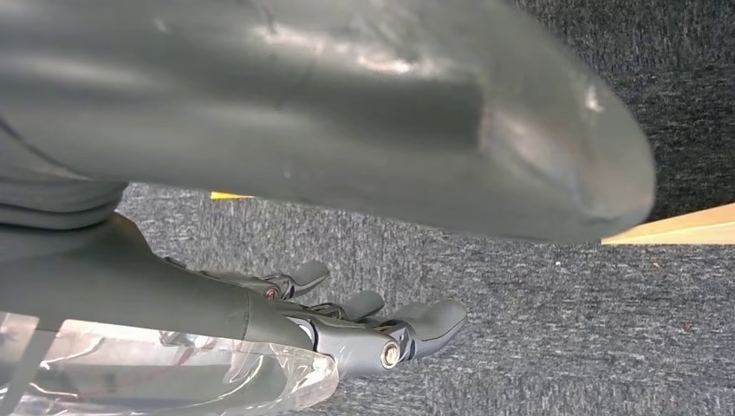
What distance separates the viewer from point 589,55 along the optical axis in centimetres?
49.1

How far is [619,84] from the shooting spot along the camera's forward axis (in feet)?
1.569

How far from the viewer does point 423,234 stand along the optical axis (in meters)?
0.547
